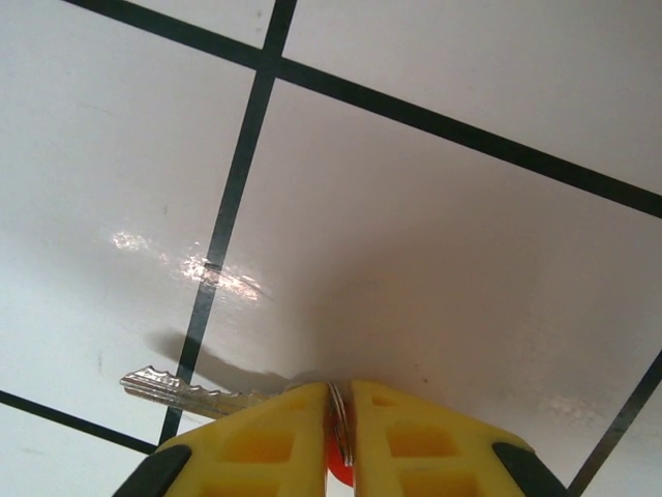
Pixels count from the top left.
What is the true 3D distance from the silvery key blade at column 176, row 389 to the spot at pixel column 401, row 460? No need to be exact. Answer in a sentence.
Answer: It comes to 0.06 meters.
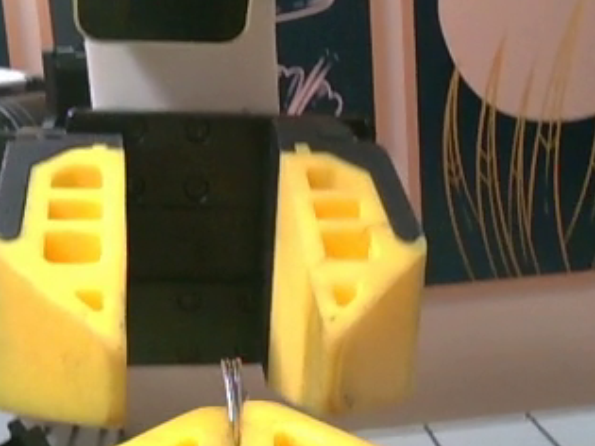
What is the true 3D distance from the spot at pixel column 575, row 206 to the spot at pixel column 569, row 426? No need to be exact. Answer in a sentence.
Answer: It comes to 0.22 meters.
